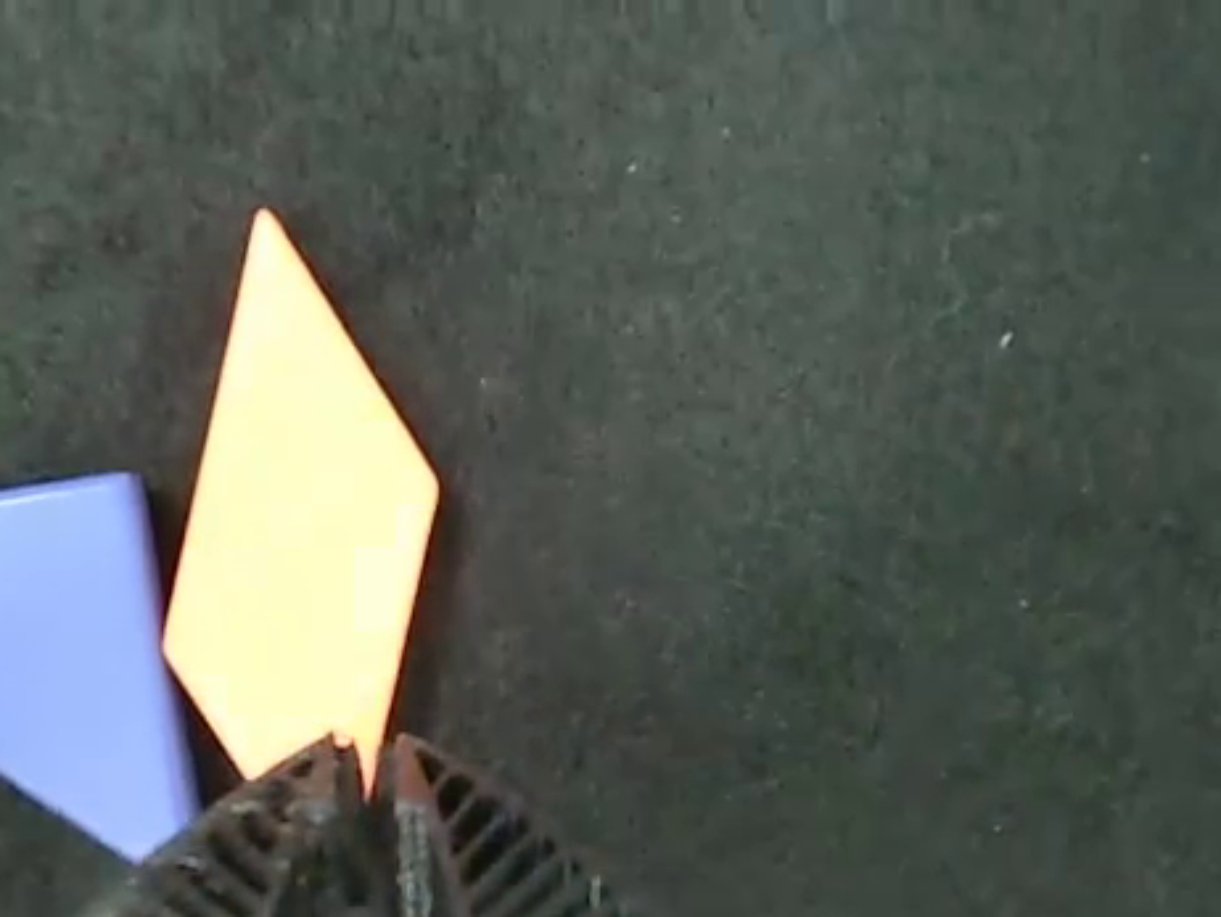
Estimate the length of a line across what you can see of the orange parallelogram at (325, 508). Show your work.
True size ≈ 2.7 cm
Edge pixels: (198, 481), (428, 531)
Size in the image = √((428 − 198)² + (531 − 481)²) = 235 px
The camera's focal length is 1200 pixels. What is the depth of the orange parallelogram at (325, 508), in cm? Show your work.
Distance = focal length × true size / size in the image = 1200 × 2.7 / 235 = 13.8 cm
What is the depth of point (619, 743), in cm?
14.4
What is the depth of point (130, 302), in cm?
13.6
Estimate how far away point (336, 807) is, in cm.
11.6
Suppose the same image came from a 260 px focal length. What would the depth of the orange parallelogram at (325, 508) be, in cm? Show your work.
Distance = focal length × true size / size in the image = 260 × 2.7 / 235 = 3.0 cm
